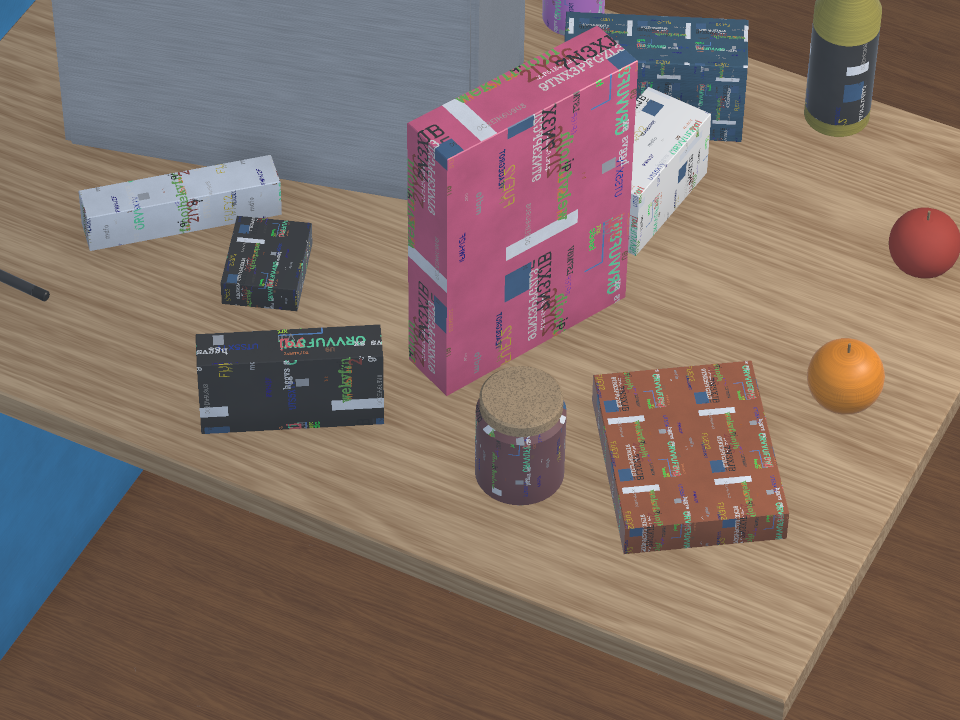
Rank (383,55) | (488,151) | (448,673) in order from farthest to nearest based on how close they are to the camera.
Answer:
(448,673) → (383,55) → (488,151)

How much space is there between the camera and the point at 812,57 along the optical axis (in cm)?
350.6

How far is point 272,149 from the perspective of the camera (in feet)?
11.420

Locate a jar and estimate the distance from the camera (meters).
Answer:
(520, 436), 3.167 meters

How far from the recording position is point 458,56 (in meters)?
3.341

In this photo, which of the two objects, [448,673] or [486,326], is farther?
[448,673]

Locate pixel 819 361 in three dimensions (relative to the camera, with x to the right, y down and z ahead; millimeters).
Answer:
(298, 1, 3281)

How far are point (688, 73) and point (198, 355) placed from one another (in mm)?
570

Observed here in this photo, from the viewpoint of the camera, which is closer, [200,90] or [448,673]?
[200,90]

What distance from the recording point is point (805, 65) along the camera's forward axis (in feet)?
16.177

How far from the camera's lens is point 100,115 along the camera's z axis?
3.500 m

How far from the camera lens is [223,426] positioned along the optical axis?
129.23 inches

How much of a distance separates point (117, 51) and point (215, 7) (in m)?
0.122

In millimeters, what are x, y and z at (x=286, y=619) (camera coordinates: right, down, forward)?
(-222, 298, 4289)

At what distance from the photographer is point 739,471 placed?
3.218 metres

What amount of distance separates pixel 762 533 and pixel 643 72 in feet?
1.679

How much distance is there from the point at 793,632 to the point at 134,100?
32.29 inches

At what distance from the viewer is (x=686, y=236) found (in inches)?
136.21
